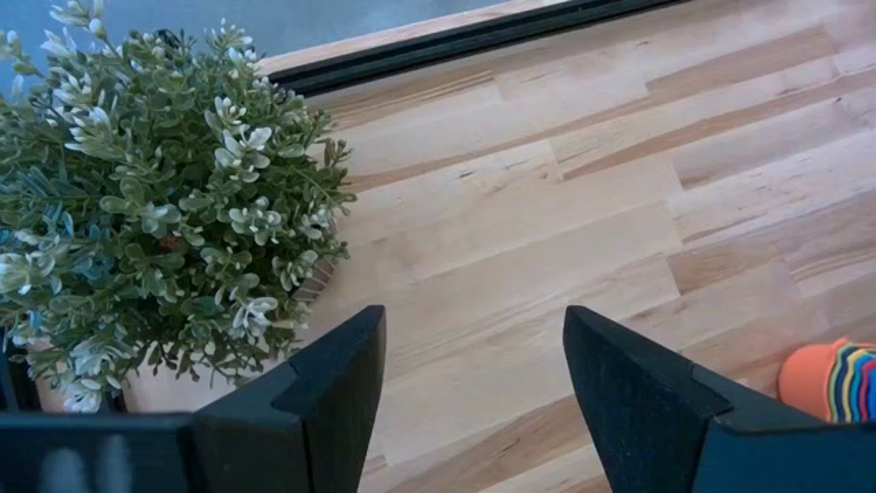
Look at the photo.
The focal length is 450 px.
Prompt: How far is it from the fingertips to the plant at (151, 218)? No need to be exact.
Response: Distance is 12 centimetres.

